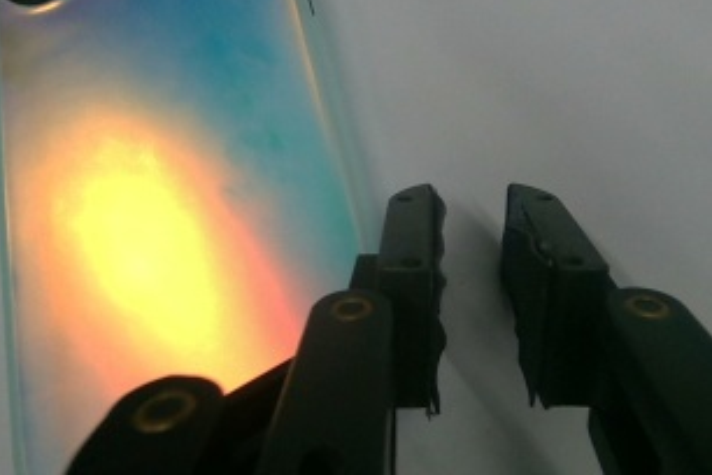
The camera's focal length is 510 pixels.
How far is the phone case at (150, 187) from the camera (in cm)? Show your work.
True span ≈ 7.4 cm
Opposite edges: (0, 195), (358, 177)
Apparent span = √((358 − 0)² + (195 − 177)²) = 358 px
Depth = focal length × true span ÷ apparent span = 510 × 7.4 ÷ 358 = 10.5 cm
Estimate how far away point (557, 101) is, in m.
0.124
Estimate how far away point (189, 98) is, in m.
0.110
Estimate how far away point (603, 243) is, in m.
0.114
